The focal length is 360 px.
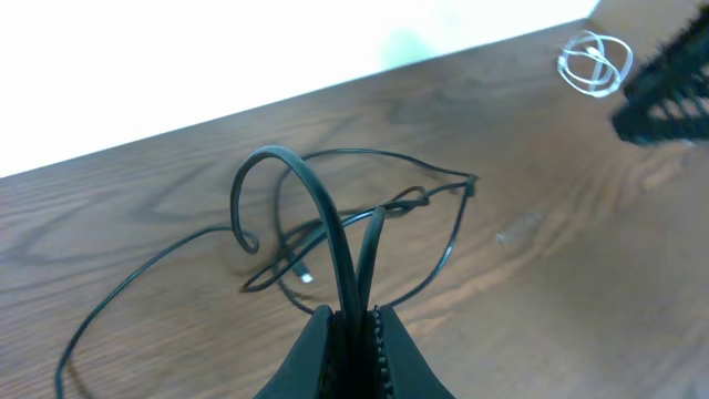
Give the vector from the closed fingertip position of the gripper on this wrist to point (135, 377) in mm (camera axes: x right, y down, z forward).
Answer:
(-189, 119, 211)

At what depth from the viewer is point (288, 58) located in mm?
453

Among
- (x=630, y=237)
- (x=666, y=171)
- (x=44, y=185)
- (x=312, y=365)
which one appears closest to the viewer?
(x=312, y=365)

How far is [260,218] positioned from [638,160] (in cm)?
56.2

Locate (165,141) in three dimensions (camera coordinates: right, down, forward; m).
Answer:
(-0.234, -0.072, 0.436)

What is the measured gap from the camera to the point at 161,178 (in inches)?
16.08

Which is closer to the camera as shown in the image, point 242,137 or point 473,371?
point 473,371

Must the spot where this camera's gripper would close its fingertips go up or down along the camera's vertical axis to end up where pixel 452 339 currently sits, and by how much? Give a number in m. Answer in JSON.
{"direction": "down", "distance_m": 0.108}

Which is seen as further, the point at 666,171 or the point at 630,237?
the point at 666,171

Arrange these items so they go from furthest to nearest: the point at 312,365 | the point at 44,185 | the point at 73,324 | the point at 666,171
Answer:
the point at 666,171
the point at 44,185
the point at 73,324
the point at 312,365

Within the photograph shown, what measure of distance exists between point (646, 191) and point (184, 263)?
615 mm

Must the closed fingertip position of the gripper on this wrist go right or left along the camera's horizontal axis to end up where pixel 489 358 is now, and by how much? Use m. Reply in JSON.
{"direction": "right", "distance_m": 0.133}

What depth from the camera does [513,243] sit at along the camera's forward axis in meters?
0.434

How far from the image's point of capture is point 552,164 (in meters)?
0.512

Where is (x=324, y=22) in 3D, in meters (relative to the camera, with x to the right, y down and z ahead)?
(-0.041, -0.217, 0.438)

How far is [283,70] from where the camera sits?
46.3cm

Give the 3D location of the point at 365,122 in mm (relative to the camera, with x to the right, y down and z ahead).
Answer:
(11, -108, 502)

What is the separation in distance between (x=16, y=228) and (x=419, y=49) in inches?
21.94

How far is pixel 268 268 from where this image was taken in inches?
14.70

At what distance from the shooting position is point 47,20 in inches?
11.68

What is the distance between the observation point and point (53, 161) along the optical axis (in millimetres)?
397

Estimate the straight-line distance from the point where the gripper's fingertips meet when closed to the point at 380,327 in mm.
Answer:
18

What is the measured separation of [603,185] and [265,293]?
1.568 ft

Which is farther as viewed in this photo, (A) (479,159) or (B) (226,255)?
(A) (479,159)

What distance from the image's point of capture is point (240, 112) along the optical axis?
0.478 meters

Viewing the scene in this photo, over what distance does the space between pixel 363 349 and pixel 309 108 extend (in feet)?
1.476

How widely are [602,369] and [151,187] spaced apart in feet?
1.710
